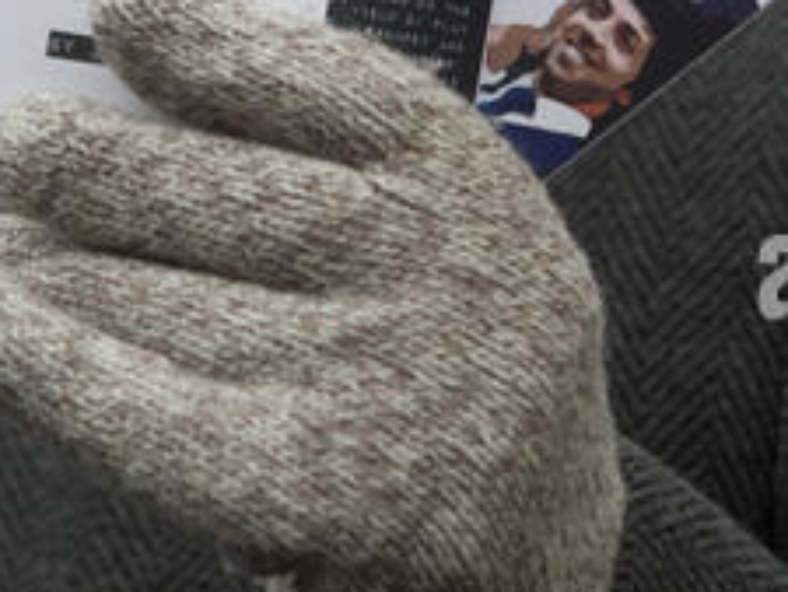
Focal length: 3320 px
what depth is the grey knitted glove at x=302, y=317 at
1: 120.2 centimetres
2: 223.5 centimetres
3: 415.5 centimetres
4: 64.6 centimetres
4
what depth is the spot at x=337, y=380 at
1: 64.1 centimetres
2: 31.4 centimetres
1
what depth is the spot at x=432, y=278 at
1: 65.1 centimetres
2: 136.0 centimetres
3: 284.2 centimetres
1
what depth is the spot at x=401, y=43 at
1: 141.0 centimetres
2: 67.8 centimetres
2
